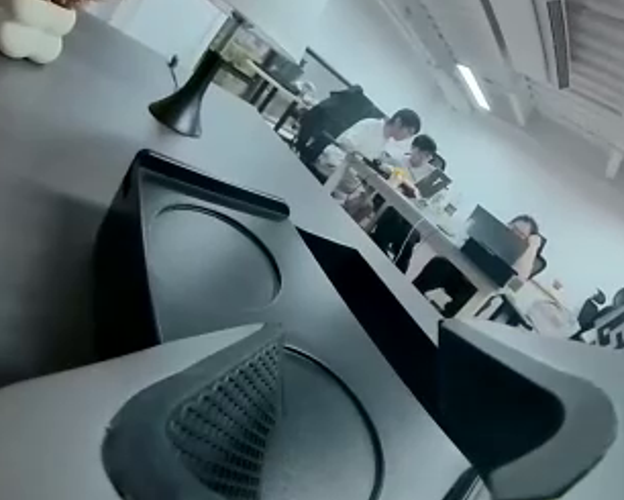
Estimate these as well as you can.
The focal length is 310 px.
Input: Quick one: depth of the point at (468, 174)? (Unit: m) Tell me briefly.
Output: Close to 4.15 meters.
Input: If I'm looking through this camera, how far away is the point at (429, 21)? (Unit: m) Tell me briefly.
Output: Looks like 3.16 meters.
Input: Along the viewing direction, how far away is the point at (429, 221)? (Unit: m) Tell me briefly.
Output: Maybe 1.49 meters.
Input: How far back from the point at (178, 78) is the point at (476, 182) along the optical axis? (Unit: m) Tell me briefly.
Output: Something like 3.43 meters.
